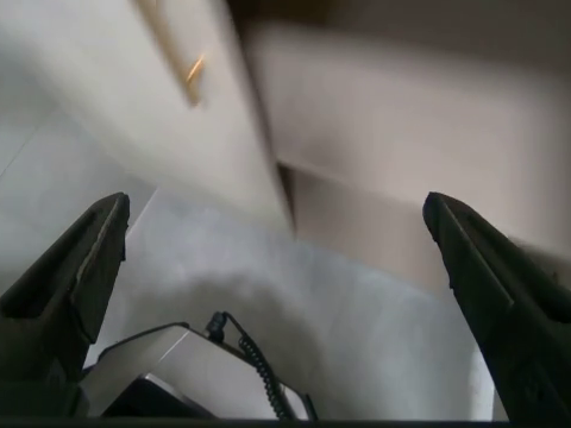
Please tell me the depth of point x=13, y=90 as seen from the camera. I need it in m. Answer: Roughly 0.549 meters.
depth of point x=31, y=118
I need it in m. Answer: It's roughly 0.587 meters from the lens.
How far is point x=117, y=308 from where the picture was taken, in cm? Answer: About 94.4 centimeters.
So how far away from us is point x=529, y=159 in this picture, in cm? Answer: I'd estimate 47.2 centimeters.
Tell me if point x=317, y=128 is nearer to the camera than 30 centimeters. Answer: no
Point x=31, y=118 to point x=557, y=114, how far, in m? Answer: Just about 0.732 meters.
